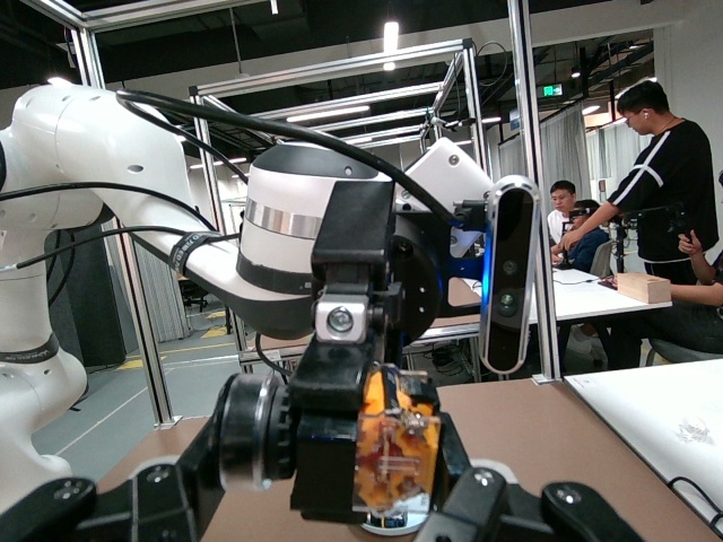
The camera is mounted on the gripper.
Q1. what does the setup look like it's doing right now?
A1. A robot gripper seems to be handling an orange and clear object over a brown tabletop.

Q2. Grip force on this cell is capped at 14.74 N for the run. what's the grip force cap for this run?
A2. 14.74 N

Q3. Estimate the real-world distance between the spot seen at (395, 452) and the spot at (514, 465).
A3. around 87.6 centimeters

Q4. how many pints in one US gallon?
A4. 8 pints

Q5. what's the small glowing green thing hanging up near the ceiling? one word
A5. sign

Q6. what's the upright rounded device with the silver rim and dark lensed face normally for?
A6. capturing images or depth

